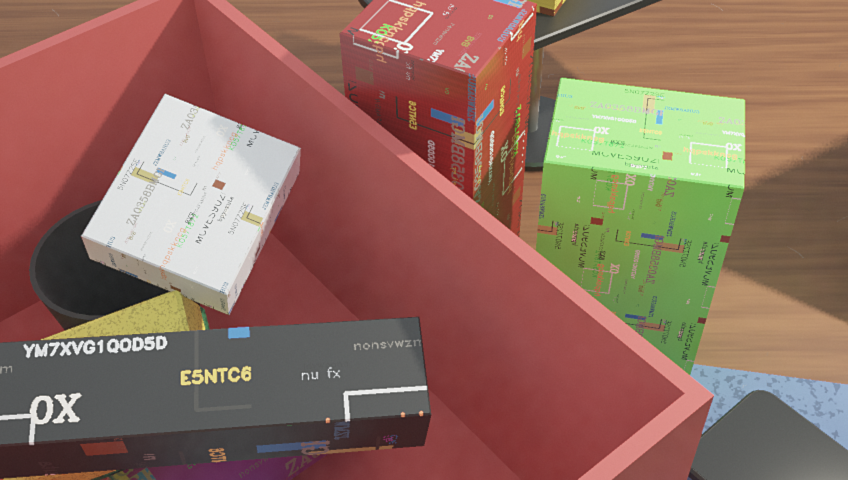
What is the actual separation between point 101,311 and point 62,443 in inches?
8.11

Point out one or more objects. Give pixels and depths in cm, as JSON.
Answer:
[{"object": "box", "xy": [193, 204], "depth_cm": 50.7}]

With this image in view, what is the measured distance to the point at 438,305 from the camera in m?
0.540

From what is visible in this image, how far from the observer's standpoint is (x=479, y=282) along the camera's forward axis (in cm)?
49.2

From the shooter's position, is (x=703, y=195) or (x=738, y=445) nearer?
(x=703, y=195)

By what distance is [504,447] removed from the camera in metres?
0.562

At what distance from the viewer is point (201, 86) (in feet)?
2.110

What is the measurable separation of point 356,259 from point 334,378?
148 mm

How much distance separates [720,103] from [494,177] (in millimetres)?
119

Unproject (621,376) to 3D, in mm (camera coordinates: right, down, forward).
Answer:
(81, 56, 432)

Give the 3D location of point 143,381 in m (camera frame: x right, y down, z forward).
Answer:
(-0.120, 0.061, 0.450)

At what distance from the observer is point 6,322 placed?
2.117 ft

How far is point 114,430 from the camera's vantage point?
1.437 feet

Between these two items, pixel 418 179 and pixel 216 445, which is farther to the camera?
pixel 418 179

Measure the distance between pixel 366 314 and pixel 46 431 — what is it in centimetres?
23.1

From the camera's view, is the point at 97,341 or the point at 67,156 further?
the point at 67,156

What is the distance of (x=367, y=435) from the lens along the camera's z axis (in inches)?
18.37

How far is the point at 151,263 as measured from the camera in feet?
1.614
